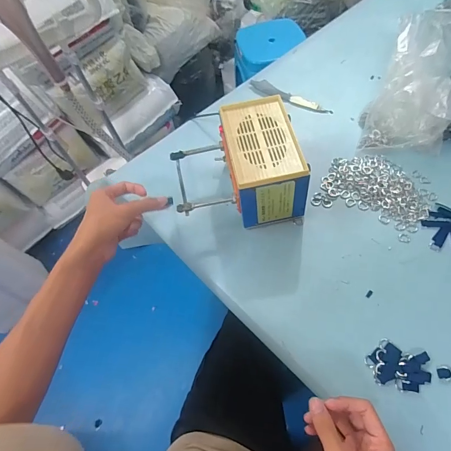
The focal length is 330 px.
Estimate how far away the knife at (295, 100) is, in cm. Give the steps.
Edge pixels: (250, 80), (326, 113)
Real size across the line of sight ≈ 18.6 cm
Size in the image = √((326 − 250)² + (113 − 80)²) = 83 px
Depth = focal length × real size ÷ size in the image = 330 × 18.6 ÷ 83 = 74.0 cm
